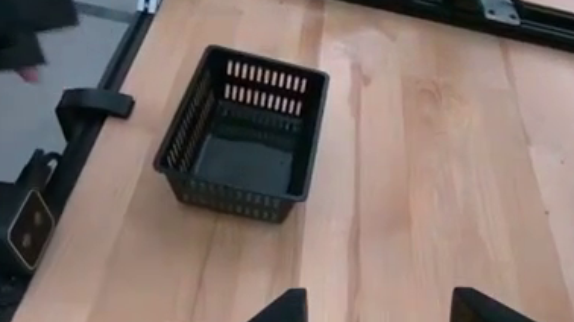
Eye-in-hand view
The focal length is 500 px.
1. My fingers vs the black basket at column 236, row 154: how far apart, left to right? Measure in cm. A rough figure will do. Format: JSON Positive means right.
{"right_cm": -10}
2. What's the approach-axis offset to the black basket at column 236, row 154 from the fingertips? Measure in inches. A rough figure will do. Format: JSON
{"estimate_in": 13}
